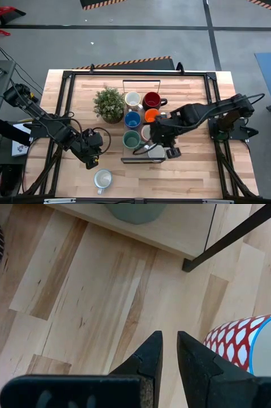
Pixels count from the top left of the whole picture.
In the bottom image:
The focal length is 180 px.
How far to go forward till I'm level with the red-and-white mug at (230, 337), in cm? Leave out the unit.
6.5
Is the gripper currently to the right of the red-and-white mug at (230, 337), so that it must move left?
no
